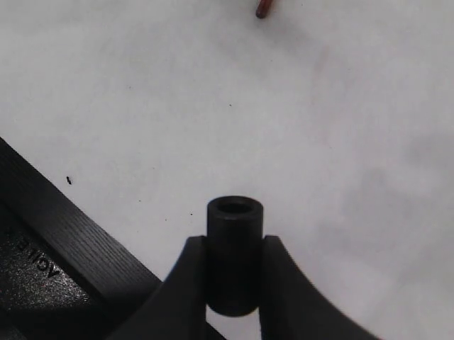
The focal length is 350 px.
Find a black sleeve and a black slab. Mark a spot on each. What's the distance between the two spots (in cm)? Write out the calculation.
Black sleeve: at (234, 248), depth: about 10.2 cm
Black slab: at (64, 248), depth: about 31.9 cm
Gap across the image: about 16.2 cm
Depth gap = 31.9 - 10.2 = 21.7 cm
Total distance = sqrt(gap across the image^2 + depth gap^2) = sqrt(16.2^2 + 21.7^2) = 27.1 cm
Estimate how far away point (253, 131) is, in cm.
32.1
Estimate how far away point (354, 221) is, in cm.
30.4
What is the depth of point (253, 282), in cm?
10.6
